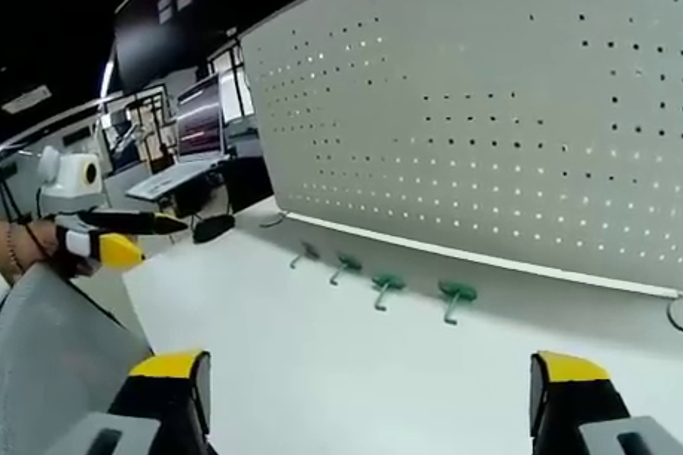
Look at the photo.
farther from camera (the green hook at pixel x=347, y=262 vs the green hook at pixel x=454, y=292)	the green hook at pixel x=347, y=262
